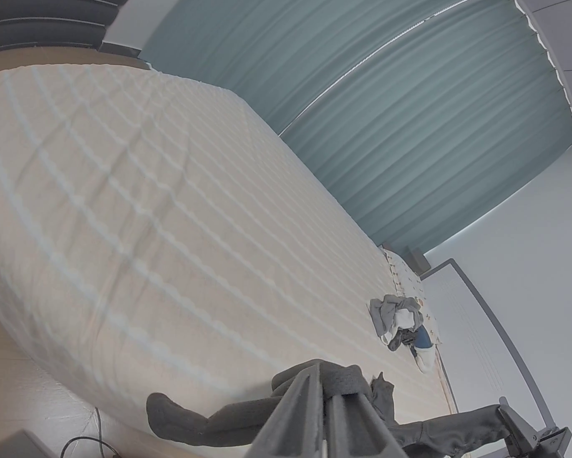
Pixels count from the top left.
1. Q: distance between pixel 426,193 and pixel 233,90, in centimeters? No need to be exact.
Close to 182 cm.
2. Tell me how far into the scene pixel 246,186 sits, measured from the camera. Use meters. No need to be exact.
Depth: 0.63 m.
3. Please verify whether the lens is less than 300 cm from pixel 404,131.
Yes.
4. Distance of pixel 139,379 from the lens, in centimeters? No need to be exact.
19 cm, roughly.
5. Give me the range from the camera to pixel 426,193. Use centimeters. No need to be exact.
163 cm, roughly.
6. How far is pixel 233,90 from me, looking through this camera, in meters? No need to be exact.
1.65 m or so.
